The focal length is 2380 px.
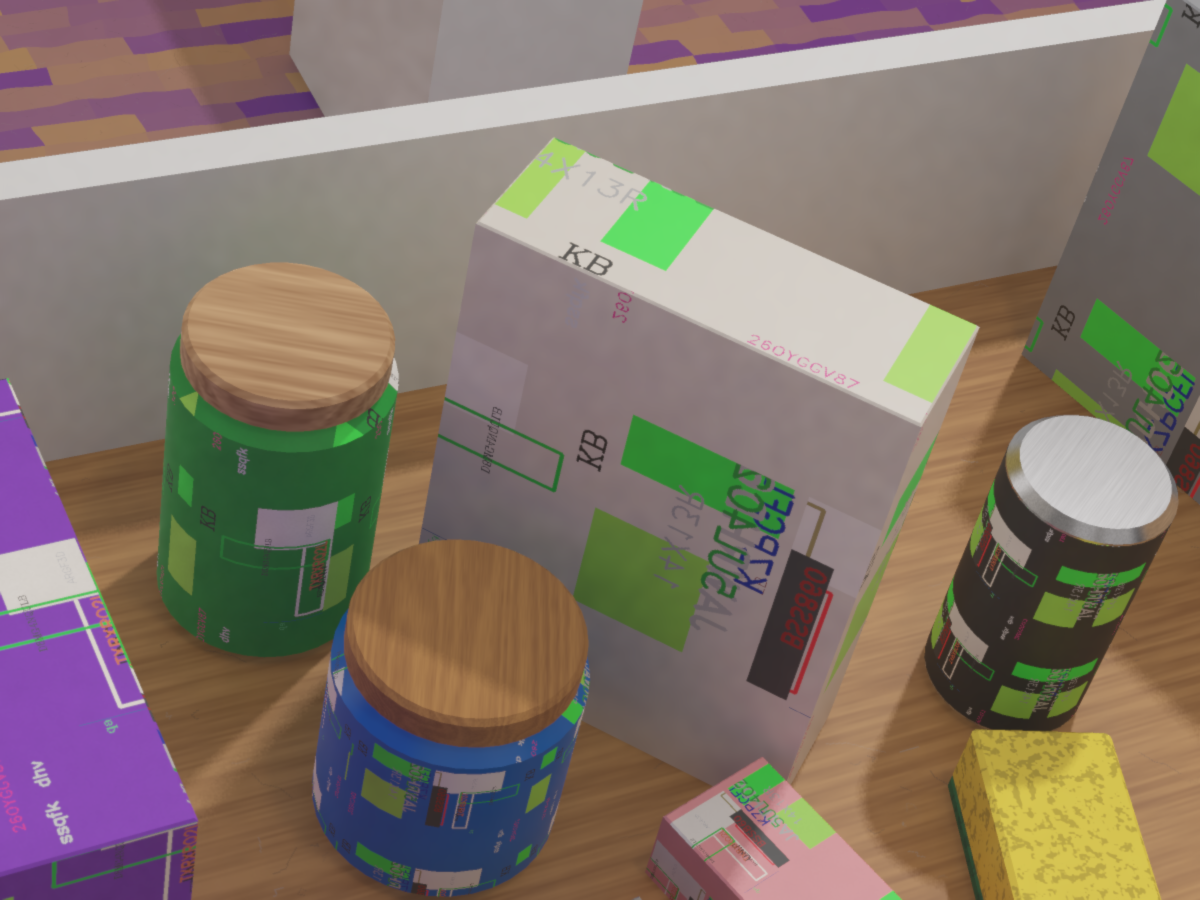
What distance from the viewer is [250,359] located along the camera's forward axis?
822 millimetres

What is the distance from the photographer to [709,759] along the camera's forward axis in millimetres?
892

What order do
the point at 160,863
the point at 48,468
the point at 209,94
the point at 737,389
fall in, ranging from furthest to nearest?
the point at 209,94, the point at 48,468, the point at 737,389, the point at 160,863

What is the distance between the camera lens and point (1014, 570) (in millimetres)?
886

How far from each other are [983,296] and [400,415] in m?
0.30

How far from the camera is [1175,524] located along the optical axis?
3.437 feet

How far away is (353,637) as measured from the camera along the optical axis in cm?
79.2

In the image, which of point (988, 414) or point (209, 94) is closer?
point (988, 414)

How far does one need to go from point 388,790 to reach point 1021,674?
0.26 meters

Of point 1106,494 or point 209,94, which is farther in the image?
point 209,94

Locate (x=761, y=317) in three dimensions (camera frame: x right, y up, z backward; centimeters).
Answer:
(5.2, 4.3, -77.2)

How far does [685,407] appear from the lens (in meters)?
0.79

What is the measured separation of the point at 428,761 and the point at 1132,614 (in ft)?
1.18

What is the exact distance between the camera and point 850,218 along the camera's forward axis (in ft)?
3.50

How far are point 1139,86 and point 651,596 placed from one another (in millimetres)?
326

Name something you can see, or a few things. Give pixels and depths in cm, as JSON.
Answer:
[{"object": "box", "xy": [688, 449], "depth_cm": 80.0}, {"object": "jar", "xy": [450, 717], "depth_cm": 77.6}]

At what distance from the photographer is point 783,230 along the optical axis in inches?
41.48

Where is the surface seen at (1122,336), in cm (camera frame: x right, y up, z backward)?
(23.2, 5.0, -105.7)
